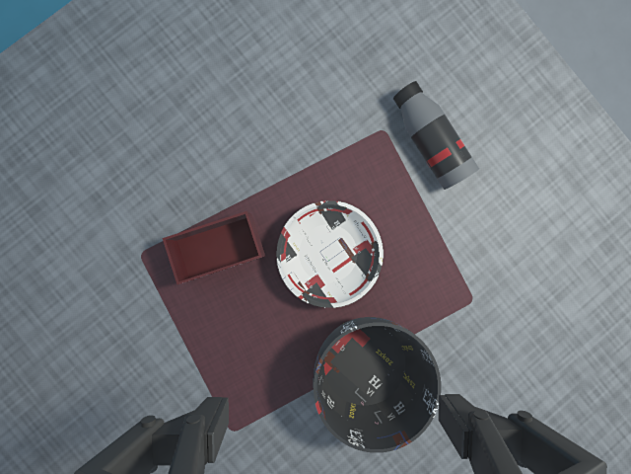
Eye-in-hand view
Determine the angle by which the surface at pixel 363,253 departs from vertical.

roughly 56°

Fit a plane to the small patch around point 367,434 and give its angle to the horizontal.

roughly 86°

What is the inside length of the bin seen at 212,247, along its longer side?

roughly 0.086 m

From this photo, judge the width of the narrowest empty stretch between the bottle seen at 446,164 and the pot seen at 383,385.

roughly 0.156 m

